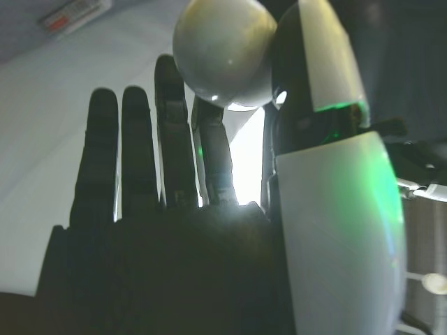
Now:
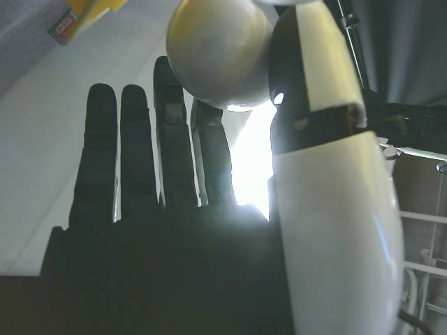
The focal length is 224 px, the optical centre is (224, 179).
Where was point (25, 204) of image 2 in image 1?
out of view
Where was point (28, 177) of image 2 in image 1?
out of view
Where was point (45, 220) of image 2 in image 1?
out of view
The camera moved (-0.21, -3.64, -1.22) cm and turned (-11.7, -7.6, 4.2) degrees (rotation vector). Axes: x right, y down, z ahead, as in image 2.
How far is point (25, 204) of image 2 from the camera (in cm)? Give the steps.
Match in image 1: out of view, so can't triangulate
Depth ≈ 20.8 cm
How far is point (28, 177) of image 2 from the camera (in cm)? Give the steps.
Match in image 1: out of view, so can't triangulate
Depth ≈ 21.0 cm
